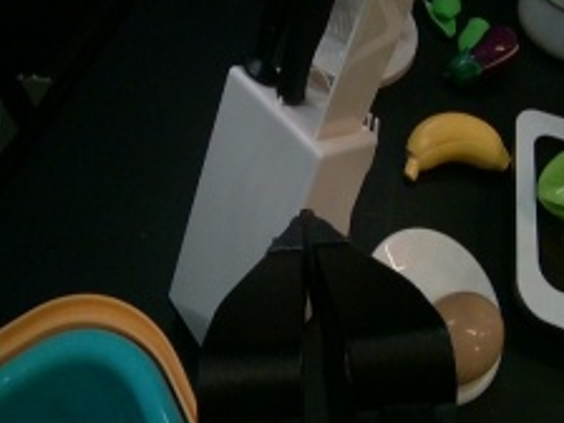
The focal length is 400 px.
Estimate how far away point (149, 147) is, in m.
0.356
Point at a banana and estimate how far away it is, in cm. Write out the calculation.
Location: (441, 139)
Edge pixels: (406, 148), (498, 138)
Size in the image = √((498 − 406)² + (148 − 138)²) = 93 px
True size ≈ 7.8 cm
Depth = focal length × true size ÷ size in the image = 400 × 7.8 ÷ 93 = 33.5 cm
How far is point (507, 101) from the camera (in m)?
0.393
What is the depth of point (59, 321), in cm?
15.4
